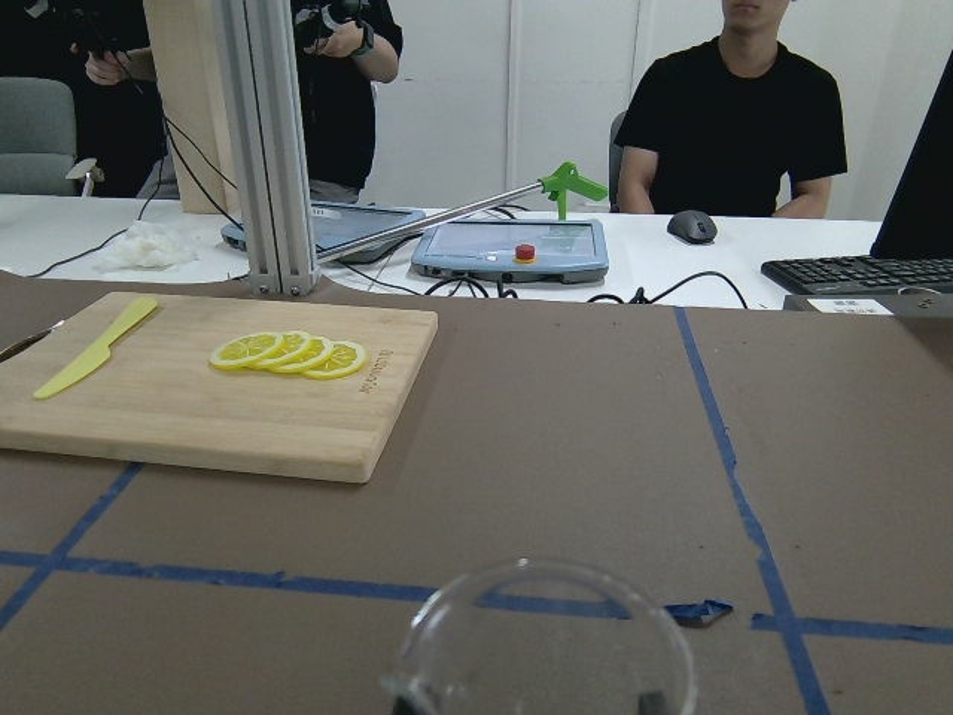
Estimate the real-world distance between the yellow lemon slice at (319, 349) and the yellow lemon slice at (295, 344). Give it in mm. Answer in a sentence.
The segment joining the yellow lemon slice at (319, 349) and the yellow lemon slice at (295, 344) has a length of 20 mm.
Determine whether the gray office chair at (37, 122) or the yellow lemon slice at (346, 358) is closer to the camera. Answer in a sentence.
Of the yellow lemon slice at (346, 358) and the gray office chair at (37, 122), the one nearer the lens is the yellow lemon slice.
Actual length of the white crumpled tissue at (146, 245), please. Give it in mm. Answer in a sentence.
At full length, the white crumpled tissue at (146, 245) measures close to 142 mm.
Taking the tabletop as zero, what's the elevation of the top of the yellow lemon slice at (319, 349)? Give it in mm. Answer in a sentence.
The top of the yellow lemon slice at (319, 349) is 28 mm above the tabletop.
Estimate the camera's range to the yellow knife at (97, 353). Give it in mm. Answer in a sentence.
In this image, the depth of the yellow knife at (97, 353) is roughly 555 mm.
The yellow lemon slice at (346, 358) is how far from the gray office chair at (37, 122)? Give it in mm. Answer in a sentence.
The vector from the gray office chair at (37, 122) to the yellow lemon slice at (346, 358) has a length of 2389 mm.
